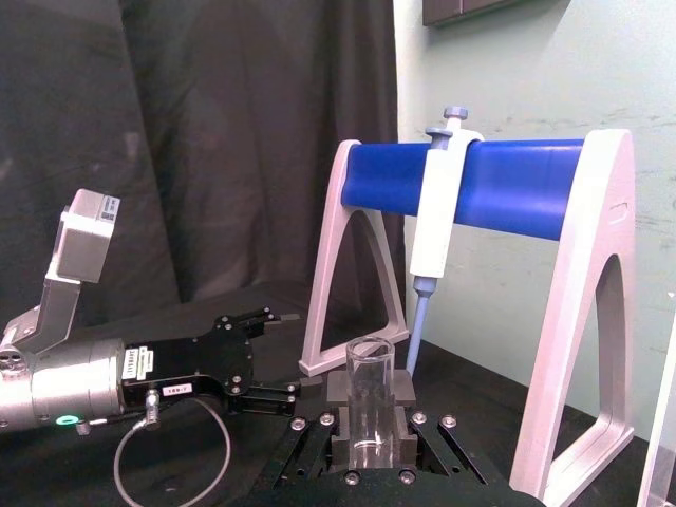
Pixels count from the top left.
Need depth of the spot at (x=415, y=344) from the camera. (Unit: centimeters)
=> 35.9
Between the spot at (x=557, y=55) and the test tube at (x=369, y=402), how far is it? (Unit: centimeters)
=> 68.6
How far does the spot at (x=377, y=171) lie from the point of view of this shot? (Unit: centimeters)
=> 43.4
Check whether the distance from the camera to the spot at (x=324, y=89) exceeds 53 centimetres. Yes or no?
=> Yes.
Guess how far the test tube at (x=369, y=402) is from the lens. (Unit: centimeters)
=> 14.1
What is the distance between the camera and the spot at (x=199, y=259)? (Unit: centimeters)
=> 76.3
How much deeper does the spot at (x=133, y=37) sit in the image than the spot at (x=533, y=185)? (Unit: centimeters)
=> 32.2
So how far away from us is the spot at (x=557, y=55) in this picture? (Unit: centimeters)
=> 63.0
